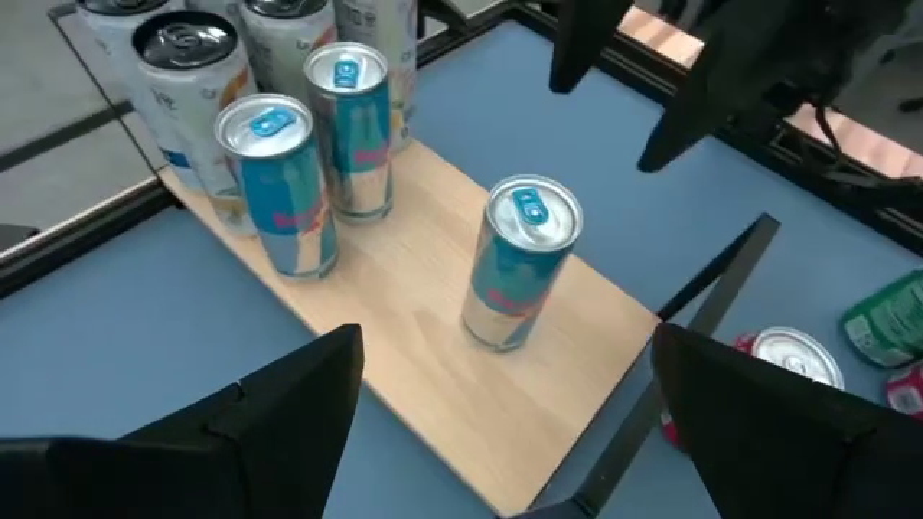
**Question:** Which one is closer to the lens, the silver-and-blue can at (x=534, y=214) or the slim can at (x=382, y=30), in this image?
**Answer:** silver-and-blue can

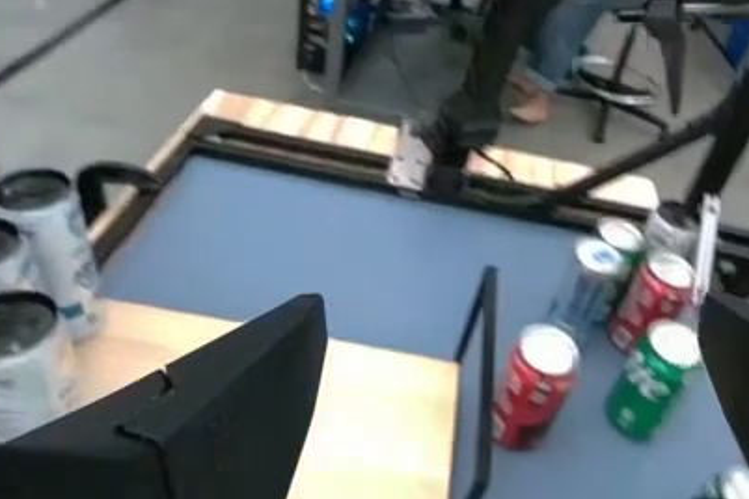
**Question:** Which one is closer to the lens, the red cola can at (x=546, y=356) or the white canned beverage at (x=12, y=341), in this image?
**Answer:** white canned beverage

